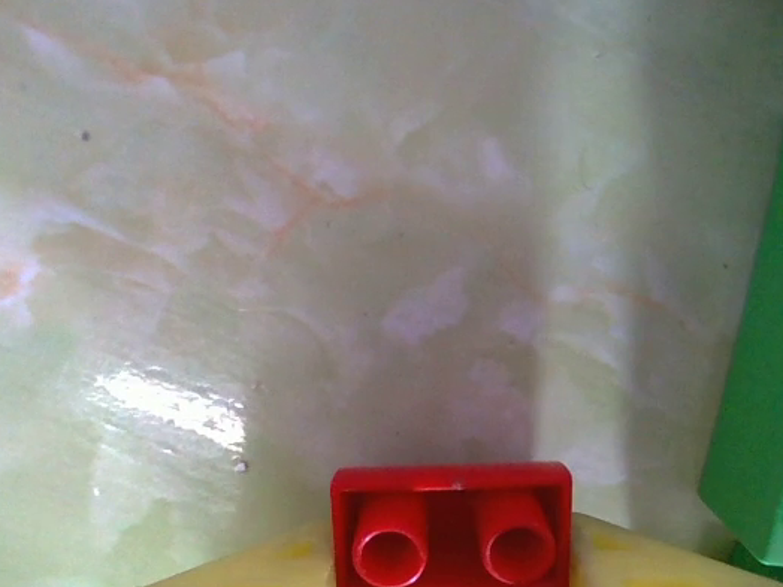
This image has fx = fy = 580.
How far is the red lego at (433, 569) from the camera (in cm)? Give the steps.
Physical size: about 3.1 cm
Endpoints: (335, 569), (568, 569)
Apparent size = 568 - 335 = 233 px
Depth = focal length * physical size / apparent size = 580 * 3.1 / 233 = 7.7 cm
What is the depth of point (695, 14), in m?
0.083
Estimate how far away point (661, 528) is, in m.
0.100
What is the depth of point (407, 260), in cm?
8.8
